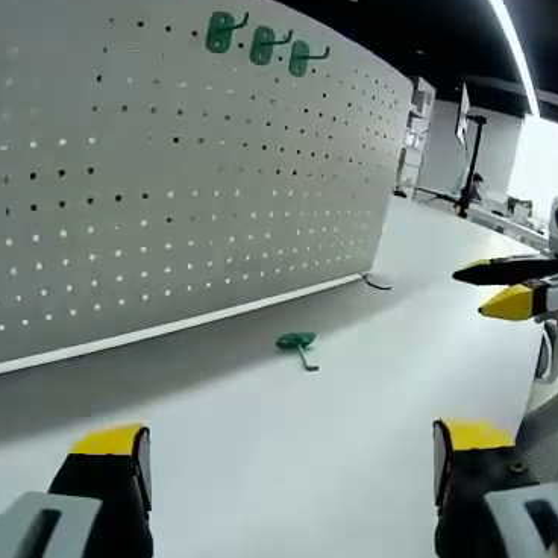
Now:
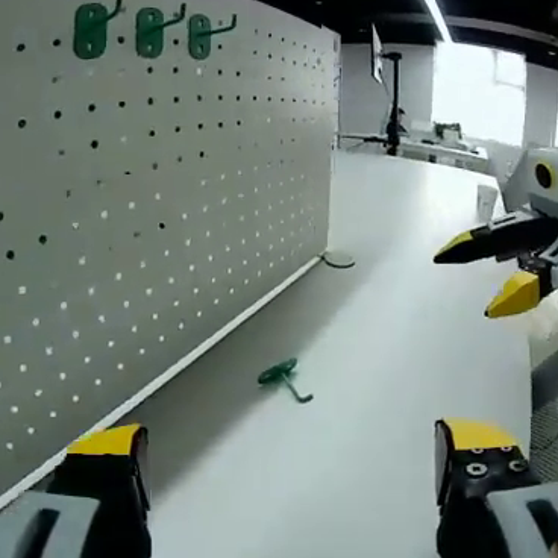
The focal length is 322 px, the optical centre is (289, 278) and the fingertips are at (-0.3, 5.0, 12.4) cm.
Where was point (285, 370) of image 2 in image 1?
[302, 342]
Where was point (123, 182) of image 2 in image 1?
[215, 153]
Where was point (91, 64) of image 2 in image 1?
[215, 57]
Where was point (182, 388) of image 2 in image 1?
[204, 334]
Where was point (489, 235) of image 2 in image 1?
[505, 264]
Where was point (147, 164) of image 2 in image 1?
[237, 146]
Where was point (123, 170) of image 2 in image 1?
[217, 144]
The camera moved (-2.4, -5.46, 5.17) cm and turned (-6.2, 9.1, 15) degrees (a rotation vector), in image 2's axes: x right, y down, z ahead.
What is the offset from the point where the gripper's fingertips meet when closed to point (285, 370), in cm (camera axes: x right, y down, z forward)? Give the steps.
In image 1: (302, 342)
Lens distortion: small
Without the rotation = (302, 342) rotated by (6.2, -9.1, -15) degrees = (263, 308)
Disparity in y = 308 − 370 = -62 px
Pixels from centre = 308 − 278 = 30 px
Depth = (focal length × move down − pixels from centre × move ahead) / disparity = (322 × (-5.46) − 30 × 5.17) / (-62) = (-1758.12 − 155.1) / (-62) = -1913.22 / (-62) = 30.9 cm
Right of the camera ≈ -0.4 cm
Down from the camera ≈ 9.1 cm
Offset = (right, down, depth) − fingertips = (-0.4, 9.1, 30.9) − (-0.3, 5.0, 12.4) = (-0.1, 4.1, 18.5) cm
Would the fingertips close on that exact spot? no
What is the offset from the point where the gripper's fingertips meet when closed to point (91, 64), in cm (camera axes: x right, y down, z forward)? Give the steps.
In image 1: (215, 57)
Lens distortion: too large to triangulate
Estimated depth ≈ 14.9 cm
Right of the camera ≈ -13.3 cm
Down from the camera ≈ -14.4 cm
Offset = (right, down, depth) − fingertips = (-13.3, -14.4, 14.9) − (-0.3, 5.0, 12.4) = (-13.0, -19.4, 2.5) cm
Would the fingertips close on that exact spot? no
